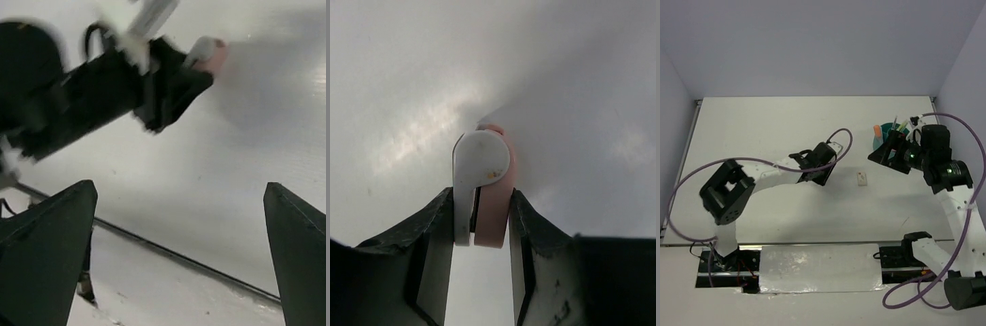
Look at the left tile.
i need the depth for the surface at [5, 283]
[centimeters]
8.5 cm
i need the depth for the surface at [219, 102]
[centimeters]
42.3 cm
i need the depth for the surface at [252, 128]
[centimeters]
39.8 cm
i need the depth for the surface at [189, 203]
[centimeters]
47.5 cm
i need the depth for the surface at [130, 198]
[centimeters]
55.2 cm
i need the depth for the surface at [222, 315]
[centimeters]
45.4 cm
